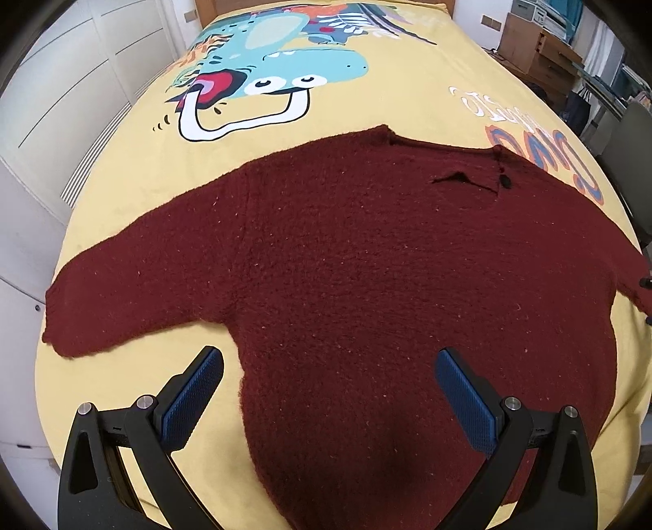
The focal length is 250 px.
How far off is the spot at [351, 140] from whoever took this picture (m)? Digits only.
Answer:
0.260
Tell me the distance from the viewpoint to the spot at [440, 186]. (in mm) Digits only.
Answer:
249
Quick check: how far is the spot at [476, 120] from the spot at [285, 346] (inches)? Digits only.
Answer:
17.9
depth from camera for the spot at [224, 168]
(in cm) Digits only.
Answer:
28.5
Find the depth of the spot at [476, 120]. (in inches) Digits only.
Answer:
12.5
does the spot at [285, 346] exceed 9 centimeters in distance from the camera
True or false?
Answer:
True.
